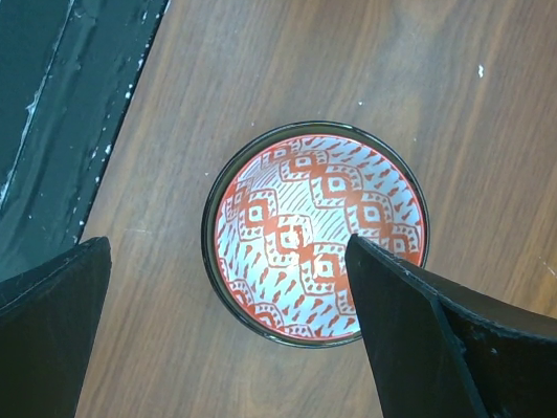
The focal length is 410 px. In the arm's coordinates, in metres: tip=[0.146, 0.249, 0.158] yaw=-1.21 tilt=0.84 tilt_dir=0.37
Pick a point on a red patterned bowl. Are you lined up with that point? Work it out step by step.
Red patterned bowl: pixel (322, 231)
Going straight down, the gripper lands at: (229, 221)
Gap right in the image ≈ 0.063 m
Gap up in the image ≈ -0.010 m
Image right, in the arm's axes = (cos(yaw), sin(yaw)) = (cos(-1.21), sin(-1.21)) = (0.353, -0.936)
Image up, in the arm's axes = (-sin(yaw), cos(yaw)) = (0.936, 0.353)
Move = gap right × image right + gap up × image up = 0.063 × (0.353, -0.936) + (-0.010) × (0.936, 0.353) = (0.013, -0.062) m
Target = tip + move = (0.146, 0.249) + (0.013, -0.062) = (0.159, 0.187) m
Length of the move = √(0.013² + (-0.062)²) = 0.063 m
Lined up (within 0.02 m)? 0.063 ≥ 0.02, so no
